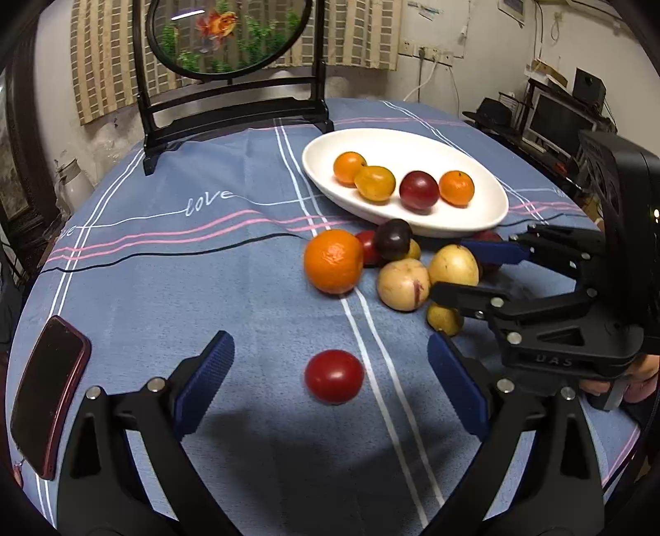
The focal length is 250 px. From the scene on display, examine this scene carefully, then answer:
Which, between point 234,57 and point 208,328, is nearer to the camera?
point 208,328

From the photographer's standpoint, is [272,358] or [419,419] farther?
[272,358]

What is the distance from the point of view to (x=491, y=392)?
0.064 metres

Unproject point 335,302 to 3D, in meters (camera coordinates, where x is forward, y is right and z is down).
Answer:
(0.181, 0.004, 0.029)

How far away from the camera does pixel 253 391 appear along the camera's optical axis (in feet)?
0.431

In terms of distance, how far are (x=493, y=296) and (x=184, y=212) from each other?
0.964ft

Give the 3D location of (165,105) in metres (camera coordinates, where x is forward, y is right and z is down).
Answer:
(0.326, -0.303, -0.287)

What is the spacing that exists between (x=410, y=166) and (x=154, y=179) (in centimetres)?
38.7

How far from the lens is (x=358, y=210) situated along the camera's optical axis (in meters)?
0.215

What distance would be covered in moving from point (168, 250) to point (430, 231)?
23.7 cm

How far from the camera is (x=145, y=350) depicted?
14.0 centimetres

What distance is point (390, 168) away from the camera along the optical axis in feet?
1.047

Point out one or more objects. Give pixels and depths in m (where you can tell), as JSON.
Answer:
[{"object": "red case", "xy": [48, 396]}, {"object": "black stand", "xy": [231, 38]}, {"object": "blue checked tablecloth", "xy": [207, 289], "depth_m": 0.180}]

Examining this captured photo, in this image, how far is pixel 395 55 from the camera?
0.763 metres

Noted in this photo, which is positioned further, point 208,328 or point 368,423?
point 208,328

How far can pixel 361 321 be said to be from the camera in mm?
169

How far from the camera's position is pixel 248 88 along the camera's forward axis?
0.370 m

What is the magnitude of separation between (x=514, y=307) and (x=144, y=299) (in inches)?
10.14
